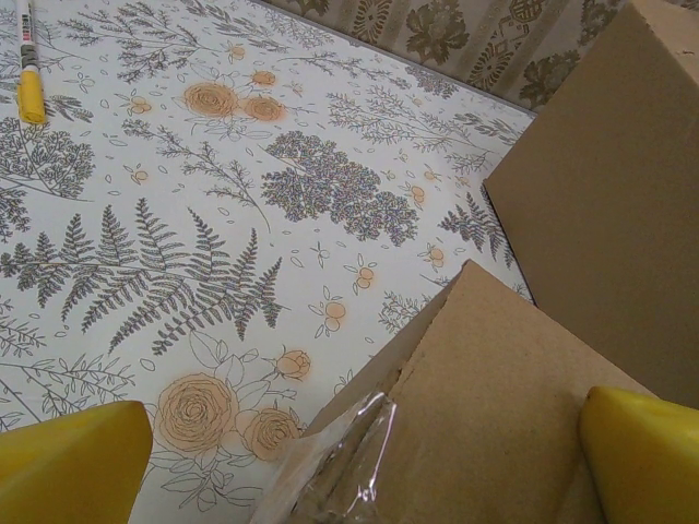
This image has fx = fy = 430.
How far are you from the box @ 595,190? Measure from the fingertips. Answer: 0.247 m
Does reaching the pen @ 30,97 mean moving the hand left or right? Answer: left
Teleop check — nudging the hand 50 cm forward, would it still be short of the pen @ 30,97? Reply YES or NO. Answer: NO
